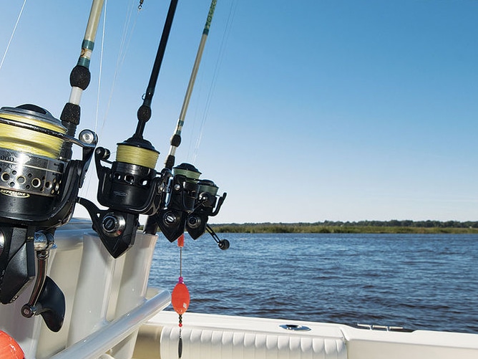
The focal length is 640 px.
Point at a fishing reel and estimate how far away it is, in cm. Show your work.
Pixel: (15, 203)
Opposite edges: (19, 107), (21, 311)
Size in pixels = √((21 - 19)² + (311 - 107)²) = 204 px
Real size ≈ 15.5 cm
Depth = focal length · real size / size in pixels = 640 · 15.5 / 204 = 48.6 cm
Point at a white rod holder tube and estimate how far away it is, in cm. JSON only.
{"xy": [89, 306], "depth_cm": 77.9}
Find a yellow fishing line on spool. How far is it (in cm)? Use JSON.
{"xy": [26, 135], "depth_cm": 49.3}
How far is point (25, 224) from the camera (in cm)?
48.3
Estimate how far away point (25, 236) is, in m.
0.486
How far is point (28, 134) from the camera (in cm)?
49.3
